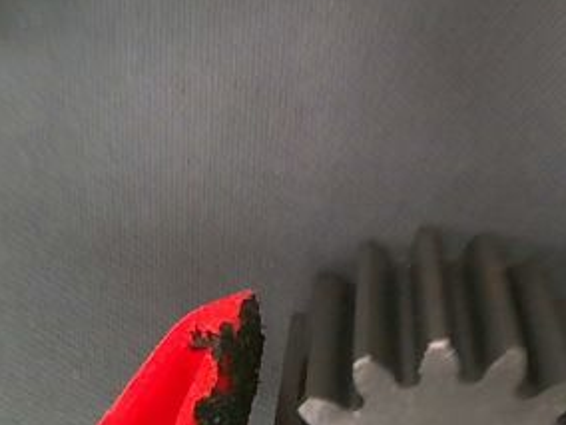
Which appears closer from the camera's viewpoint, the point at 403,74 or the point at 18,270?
the point at 403,74

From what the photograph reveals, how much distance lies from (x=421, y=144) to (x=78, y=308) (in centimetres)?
5.6

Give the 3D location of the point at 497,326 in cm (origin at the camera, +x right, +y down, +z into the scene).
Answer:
(2.7, 1.4, 9.5)

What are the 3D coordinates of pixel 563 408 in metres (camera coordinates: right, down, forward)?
(0.034, 0.024, 0.093)

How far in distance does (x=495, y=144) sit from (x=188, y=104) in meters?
0.041

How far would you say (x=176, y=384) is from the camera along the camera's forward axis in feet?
0.269

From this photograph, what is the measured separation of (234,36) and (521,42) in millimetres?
36

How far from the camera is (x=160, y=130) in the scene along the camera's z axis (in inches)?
4.16

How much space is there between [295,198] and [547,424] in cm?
4.4

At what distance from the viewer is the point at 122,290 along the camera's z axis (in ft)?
0.392

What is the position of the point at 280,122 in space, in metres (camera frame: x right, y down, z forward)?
(0.000, -0.012, 0.103)

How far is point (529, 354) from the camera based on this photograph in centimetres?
9.8

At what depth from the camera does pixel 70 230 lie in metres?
0.115

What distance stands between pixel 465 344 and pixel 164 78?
0.051 meters

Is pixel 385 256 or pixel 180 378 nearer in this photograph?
pixel 180 378

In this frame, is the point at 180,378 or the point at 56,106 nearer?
the point at 180,378

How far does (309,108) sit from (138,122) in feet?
0.073

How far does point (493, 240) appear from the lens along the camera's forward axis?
0.357 ft

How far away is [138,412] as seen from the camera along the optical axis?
3.04 inches

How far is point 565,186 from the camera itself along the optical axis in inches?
4.06

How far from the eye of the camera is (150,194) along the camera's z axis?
0.111 m
